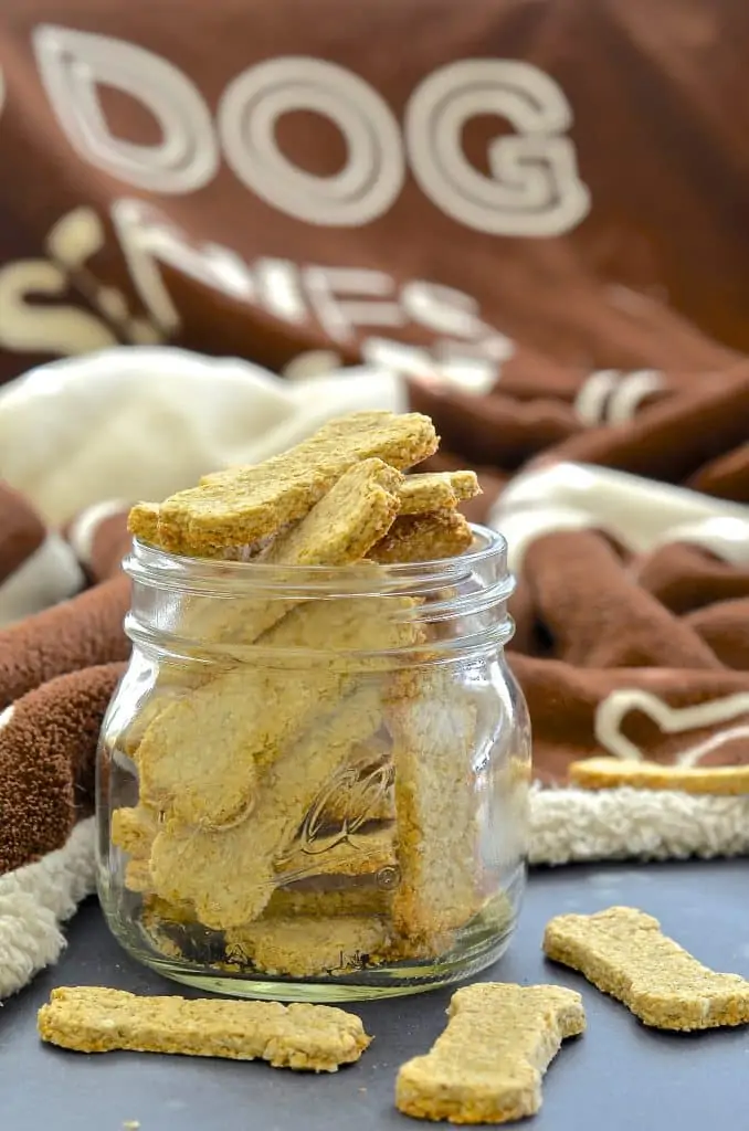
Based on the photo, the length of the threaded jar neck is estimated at 7cm.
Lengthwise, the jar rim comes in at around 7cm.
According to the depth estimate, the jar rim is 42cm from the camera.
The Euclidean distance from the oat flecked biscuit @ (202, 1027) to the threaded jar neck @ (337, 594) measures 8cm.
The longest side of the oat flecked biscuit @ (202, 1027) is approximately 6cm.
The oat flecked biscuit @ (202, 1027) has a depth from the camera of 41cm.
